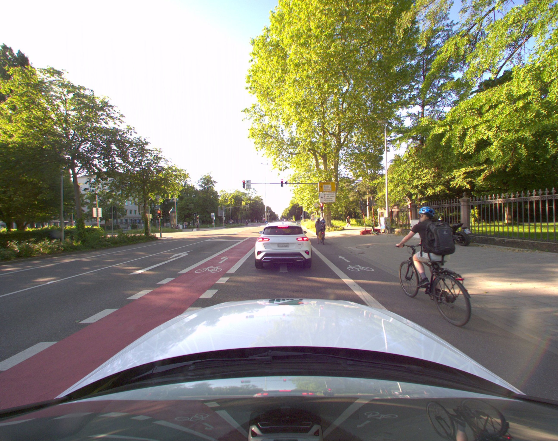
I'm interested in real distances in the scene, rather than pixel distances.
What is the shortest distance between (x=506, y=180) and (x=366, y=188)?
5378cm

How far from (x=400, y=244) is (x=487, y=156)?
269 inches

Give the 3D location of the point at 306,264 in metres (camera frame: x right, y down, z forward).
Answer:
(0.74, 1.42, 6.63)

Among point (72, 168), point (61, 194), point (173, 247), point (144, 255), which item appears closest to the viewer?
point (144, 255)

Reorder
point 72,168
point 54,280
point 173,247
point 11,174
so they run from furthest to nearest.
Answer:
point 11,174
point 72,168
point 173,247
point 54,280

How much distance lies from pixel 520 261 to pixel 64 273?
13662mm

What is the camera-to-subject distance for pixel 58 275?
6.46m

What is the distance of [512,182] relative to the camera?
66.0ft

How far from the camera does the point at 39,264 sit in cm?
906

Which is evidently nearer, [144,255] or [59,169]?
[144,255]

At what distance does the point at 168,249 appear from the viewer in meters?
12.0

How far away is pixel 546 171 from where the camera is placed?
1842cm

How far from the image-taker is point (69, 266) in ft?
27.0

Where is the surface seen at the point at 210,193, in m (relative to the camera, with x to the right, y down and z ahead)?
(-22.18, -7.74, 63.51)

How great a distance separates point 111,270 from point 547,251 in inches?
545

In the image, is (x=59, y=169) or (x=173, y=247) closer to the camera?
(x=173, y=247)

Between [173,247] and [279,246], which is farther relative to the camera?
[173,247]

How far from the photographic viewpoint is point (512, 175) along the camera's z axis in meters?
19.4

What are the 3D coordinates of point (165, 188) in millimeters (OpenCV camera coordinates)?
(-12052, -3070, 21495)

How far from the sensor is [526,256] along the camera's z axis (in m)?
6.14

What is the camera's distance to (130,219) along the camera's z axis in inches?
2913

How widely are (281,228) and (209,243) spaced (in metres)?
9.20

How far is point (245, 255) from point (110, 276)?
4613 mm
